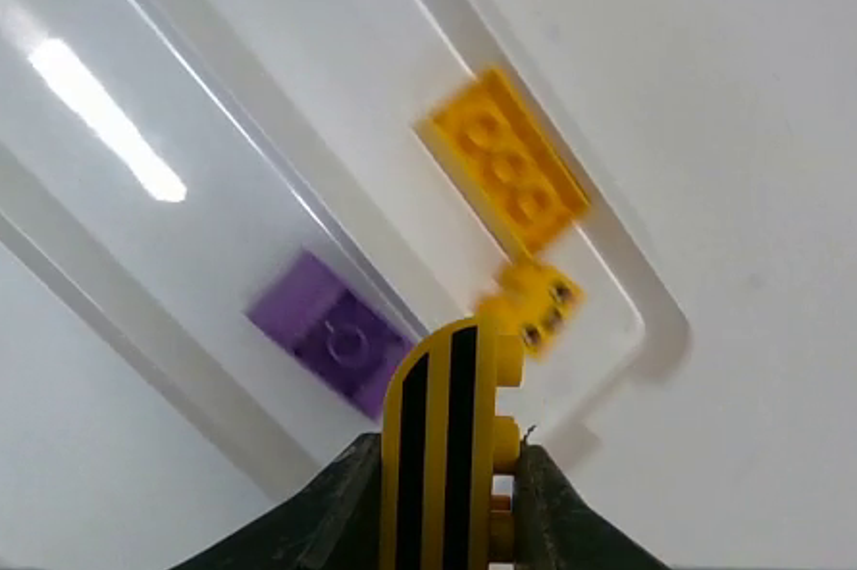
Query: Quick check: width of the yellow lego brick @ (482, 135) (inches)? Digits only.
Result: 1.4
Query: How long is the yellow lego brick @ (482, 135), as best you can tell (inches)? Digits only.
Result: 2.4
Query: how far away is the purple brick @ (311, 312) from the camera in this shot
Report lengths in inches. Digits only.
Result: 10.1
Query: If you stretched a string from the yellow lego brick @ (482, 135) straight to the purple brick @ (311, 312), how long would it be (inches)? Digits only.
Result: 3.5
